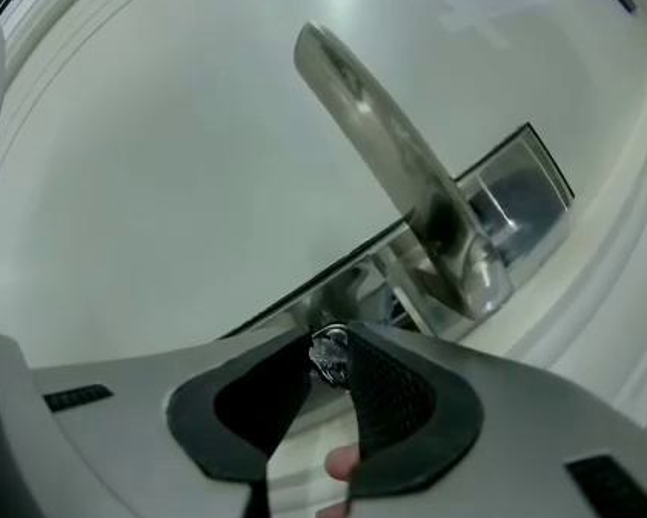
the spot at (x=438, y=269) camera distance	3.2 in
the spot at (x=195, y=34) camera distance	5.3 in
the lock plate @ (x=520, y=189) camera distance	4.7 in
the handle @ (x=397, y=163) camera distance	2.8 in
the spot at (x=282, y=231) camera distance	5.6 in
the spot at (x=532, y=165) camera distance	4.6 in
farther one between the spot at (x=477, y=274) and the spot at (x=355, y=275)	The spot at (x=355, y=275)
